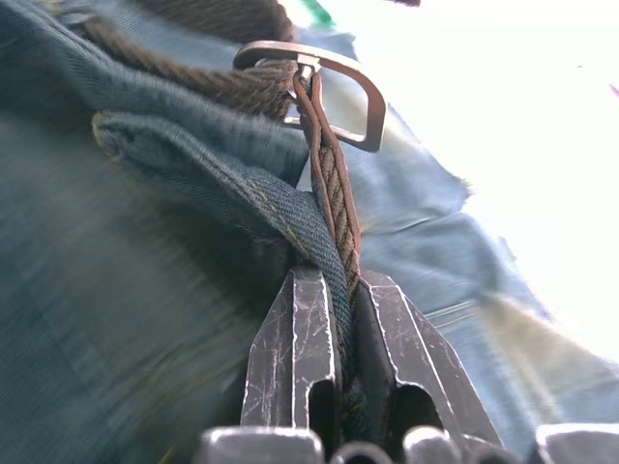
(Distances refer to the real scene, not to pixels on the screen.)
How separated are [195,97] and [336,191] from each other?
48 mm

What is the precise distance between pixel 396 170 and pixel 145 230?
0.753 ft

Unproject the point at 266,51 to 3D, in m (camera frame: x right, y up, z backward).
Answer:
(-0.012, 0.052, -0.111)

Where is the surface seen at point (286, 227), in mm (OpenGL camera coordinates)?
(-5, 1, -85)

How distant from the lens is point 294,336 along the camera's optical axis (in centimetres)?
6.5

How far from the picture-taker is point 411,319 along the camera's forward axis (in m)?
0.072

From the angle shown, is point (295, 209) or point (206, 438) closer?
point (206, 438)

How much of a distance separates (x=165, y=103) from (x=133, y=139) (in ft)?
0.046

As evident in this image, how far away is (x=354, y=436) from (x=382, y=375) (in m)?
0.017

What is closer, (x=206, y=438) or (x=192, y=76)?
(x=206, y=438)

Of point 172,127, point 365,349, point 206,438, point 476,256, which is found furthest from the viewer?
point 476,256

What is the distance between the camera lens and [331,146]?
0.321 feet

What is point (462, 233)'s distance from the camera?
284 mm

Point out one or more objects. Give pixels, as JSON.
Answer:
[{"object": "small silver rectangular buckle", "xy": [334, 83]}]

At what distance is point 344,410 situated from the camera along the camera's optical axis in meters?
0.072

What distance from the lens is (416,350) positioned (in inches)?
2.57

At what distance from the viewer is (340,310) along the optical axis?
7.8 centimetres

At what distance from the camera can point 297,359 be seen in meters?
0.062
